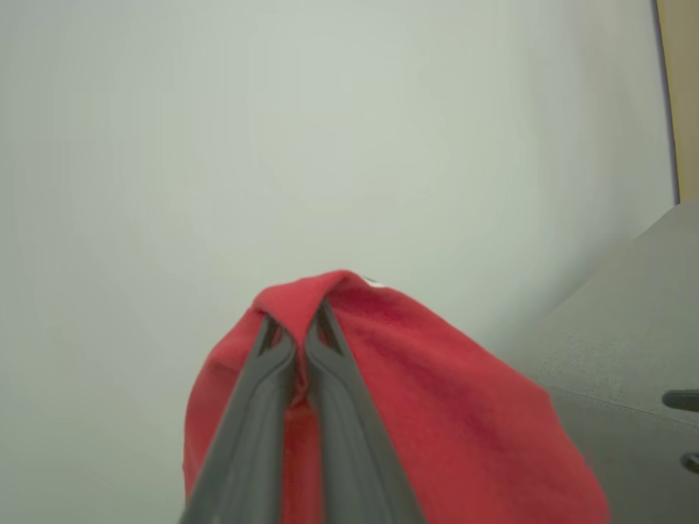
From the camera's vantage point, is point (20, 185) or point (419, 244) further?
point (419, 244)

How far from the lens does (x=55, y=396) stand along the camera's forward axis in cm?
46.0

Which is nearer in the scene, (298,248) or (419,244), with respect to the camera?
(298,248)

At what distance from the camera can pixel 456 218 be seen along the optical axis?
89.5 centimetres

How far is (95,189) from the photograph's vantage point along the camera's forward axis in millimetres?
494

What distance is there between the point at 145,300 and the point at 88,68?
1.222 ft

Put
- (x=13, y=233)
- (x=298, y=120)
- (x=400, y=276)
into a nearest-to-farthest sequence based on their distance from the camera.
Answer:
(x=13, y=233) → (x=298, y=120) → (x=400, y=276)

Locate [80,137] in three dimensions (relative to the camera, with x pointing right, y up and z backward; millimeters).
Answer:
(-407, 191, -482)

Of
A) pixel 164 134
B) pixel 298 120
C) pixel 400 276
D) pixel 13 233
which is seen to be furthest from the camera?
pixel 400 276

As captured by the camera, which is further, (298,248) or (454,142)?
(454,142)

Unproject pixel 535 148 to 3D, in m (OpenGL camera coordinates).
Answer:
(0.513, 0.314, -1.038)

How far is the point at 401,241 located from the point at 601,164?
0.86 metres

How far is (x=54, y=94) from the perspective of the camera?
464 mm

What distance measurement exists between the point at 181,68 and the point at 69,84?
172 millimetres

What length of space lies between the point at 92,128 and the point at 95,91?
2.29 inches

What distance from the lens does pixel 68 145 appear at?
18.67 inches

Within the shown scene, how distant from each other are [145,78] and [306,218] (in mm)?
359

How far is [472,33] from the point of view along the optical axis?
882mm

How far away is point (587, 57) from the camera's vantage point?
3.799 feet

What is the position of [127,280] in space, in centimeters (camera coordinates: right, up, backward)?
(-35.6, -2.9, -52.0)

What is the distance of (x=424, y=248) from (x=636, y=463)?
0.52 metres

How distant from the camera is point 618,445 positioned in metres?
0.49

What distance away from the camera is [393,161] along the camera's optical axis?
788 mm
